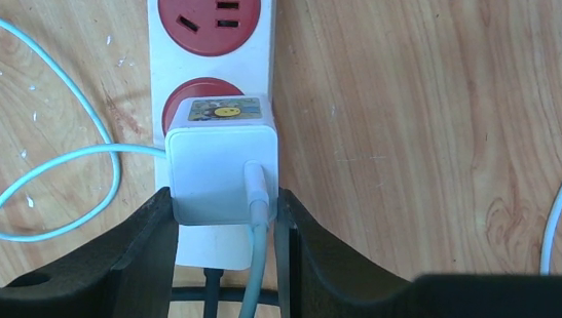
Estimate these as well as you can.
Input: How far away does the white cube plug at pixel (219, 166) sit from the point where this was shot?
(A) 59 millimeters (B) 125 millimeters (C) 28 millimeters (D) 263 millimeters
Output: B
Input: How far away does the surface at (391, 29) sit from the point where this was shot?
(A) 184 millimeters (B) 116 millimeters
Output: A
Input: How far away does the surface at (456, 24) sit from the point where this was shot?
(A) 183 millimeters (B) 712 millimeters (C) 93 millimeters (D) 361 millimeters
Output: A
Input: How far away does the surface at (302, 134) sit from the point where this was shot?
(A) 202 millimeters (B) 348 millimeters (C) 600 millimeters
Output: A
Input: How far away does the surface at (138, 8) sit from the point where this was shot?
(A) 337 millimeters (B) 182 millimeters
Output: B
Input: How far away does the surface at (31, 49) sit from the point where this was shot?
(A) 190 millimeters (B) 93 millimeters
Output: A
